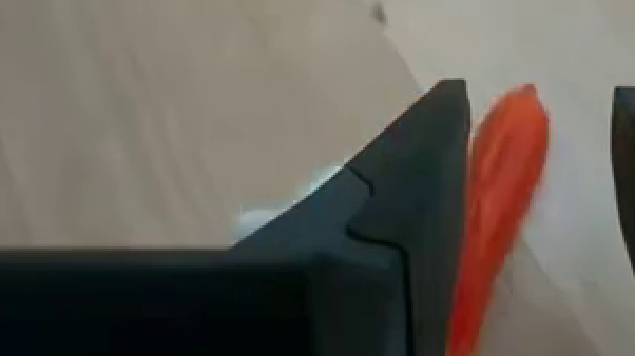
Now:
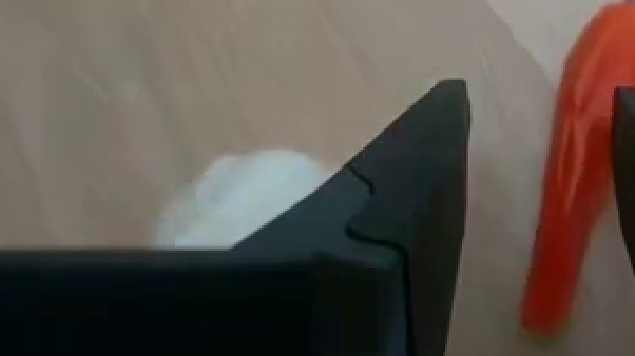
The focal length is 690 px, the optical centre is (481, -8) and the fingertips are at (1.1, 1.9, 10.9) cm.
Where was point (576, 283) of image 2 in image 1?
[479, 333]
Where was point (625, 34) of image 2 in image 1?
[523, 117]
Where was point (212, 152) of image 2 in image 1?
[180, 204]
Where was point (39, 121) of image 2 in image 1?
[29, 172]
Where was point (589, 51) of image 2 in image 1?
[495, 131]
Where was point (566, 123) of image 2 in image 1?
[475, 193]
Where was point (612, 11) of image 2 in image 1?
[514, 96]
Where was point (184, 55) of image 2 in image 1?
[158, 119]
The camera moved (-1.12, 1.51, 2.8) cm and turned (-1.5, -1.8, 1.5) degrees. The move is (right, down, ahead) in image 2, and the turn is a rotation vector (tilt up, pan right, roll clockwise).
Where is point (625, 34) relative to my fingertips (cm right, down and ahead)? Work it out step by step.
In image 1: (523, 117)
Lens distortion: small
Corrected for the turn = (523, 117) rotated by (1.5, 1.8, -1.5) degrees = (548, 97)
Shift in x = 548 - 625 = -77 px
Pixels from centre = 548 - 481 = 67 px
Depth = (focal length * move right - pixels from centre * move ahead) / shift = (690 * (-1.12) - 67 * 2.8) / (-77) = (-772.8 - 187.6) / (-77) = -960.4 / (-77) = 12.5 cm
Right of the camera = (x - centre x) * depth / focal length = (625 - 481) * 12.5 / 690 = 2.6 cm
Down from the camera = (y - centre y) * depth / focal length = (34 - (-8)) * 12.5 / 690 = 0.8 cm
From the fingertips = (right, down, depth) - fingertips = (2.6, 0.8, 12.5) - (1.1, 1.9, 10.9) = (1.5, -1.1, 1.6) cm
Between the fingers? no
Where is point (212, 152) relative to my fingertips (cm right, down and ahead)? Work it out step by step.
In image 1: (180, 204)
Lens distortion: small
Corrected for the turn = (180, 204) rotated by (1.5, 1.8, -1.5) degrees = (213, 189)
Shift in y = 189 - 152 = 37 px
Pixels from centre = 189 - (-8) = 197 px
Depth = (focal length * move down - pixels from centre * move ahead) / shift = (690 * 1.51 - 197 * 2.8) / 37 = (1041.9 - 551.6) / 37 = 490.3 / 37 = 13.3 cm
Right of the camera = (x - centre x) * depth / focal length = (212 - 481) * 13.3 / 690 = -5.2 cm
Down from the camera = (y - centre y) * depth / focal length = (152 - (-8)) * 13.3 / 690 = 3.1 cm
From the fingertips = (right, down, depth) - fingertips = (-5.2, 3.1, 13.3) - (1.1, 1.9, 10.9) = (-6.3, 1.2, 2.4) cm
Between the fingers? no
